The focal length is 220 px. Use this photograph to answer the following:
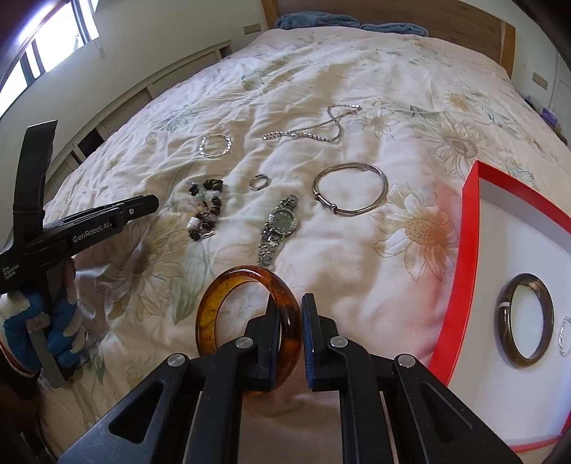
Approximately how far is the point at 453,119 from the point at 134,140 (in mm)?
633

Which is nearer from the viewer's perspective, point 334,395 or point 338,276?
point 334,395

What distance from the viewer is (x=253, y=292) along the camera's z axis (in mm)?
152

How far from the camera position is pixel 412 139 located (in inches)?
7.65

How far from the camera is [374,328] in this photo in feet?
0.411

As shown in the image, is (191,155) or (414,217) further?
(191,155)

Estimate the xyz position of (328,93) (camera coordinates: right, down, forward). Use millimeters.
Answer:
(61, -243, 294)

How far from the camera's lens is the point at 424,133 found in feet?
0.659

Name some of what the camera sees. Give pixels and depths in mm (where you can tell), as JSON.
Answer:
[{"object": "low cabinet", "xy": [142, 96], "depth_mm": 982}, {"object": "silver watch", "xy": [280, 225], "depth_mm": 182}, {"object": "small ring", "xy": [260, 182]}, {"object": "red tray", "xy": [468, 250], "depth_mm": 110}, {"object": "dark bangle", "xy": [526, 319]}, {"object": "twisted silver bangle", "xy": [215, 145]}]

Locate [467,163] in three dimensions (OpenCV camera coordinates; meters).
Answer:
(0.193, -0.088, 0.172)

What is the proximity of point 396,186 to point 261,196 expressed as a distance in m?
0.125

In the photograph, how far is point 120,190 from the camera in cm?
24.0

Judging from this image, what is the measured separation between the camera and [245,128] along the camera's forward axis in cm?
25.5

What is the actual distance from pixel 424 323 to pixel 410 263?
0.043 metres

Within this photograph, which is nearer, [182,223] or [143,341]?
[143,341]

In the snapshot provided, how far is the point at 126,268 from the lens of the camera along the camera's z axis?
0.593 ft

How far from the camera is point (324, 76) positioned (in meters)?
0.312
